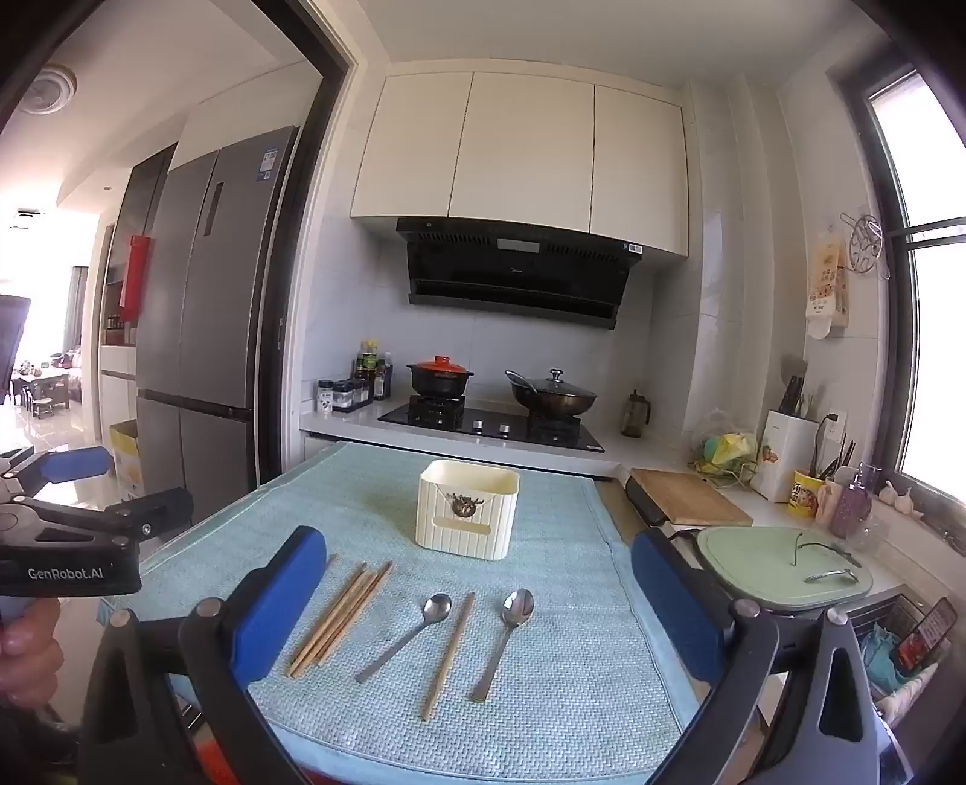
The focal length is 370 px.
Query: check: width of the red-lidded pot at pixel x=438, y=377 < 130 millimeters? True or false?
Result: false
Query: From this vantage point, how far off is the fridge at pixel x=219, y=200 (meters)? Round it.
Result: 0.98 meters
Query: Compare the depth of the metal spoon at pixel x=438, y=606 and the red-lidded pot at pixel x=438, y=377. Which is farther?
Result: the red-lidded pot
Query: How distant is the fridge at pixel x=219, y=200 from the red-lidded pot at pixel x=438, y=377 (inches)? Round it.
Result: 45 inches
